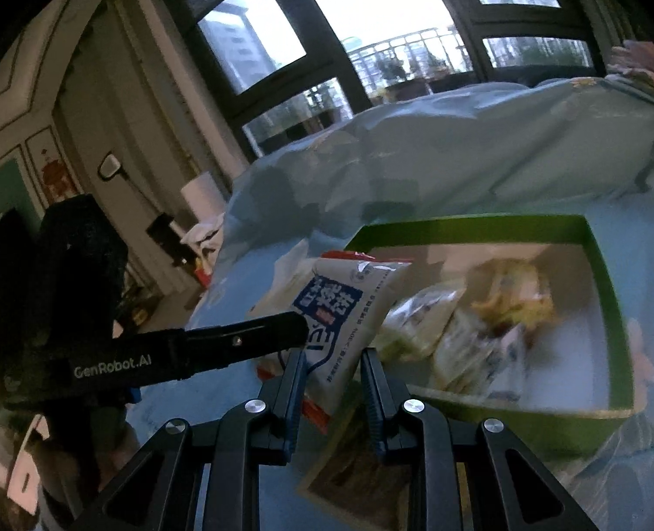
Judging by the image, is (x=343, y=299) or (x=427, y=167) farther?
(x=427, y=167)

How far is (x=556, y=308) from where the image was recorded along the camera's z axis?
0.179 metres

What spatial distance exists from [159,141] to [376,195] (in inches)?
51.17

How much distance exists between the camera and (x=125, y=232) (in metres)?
1.703

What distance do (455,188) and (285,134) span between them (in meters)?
1.087

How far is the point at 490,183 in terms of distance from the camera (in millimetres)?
392

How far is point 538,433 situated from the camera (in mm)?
91

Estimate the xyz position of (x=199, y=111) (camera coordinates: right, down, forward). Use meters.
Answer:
(-0.659, -0.809, 1.110)

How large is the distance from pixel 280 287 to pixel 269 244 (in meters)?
0.346

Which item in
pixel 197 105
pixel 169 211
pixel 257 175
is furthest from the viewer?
pixel 169 211

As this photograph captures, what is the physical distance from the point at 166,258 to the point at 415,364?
2.012 m

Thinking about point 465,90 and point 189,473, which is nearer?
point 189,473

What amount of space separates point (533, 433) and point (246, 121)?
150.4cm

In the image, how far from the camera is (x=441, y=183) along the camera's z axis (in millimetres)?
442

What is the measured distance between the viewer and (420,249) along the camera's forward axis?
0.999 feet

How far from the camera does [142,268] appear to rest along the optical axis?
1927 millimetres

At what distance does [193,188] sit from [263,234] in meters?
0.616

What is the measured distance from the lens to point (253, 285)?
48.8cm

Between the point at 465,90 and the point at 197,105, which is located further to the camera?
the point at 197,105

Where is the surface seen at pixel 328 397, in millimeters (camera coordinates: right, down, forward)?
(1, 59, 111)

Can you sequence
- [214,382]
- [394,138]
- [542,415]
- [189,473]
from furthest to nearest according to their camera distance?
[394,138] → [214,382] → [542,415] → [189,473]

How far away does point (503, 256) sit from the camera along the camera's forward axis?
0.243m

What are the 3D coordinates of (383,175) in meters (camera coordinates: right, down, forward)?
(0.109, -0.176, 0.497)
